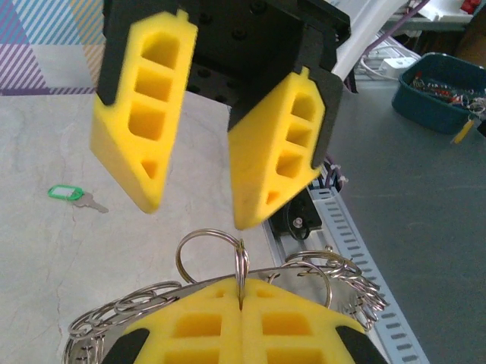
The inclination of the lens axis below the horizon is 47 degrees.
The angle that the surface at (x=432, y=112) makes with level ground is 83 degrees.
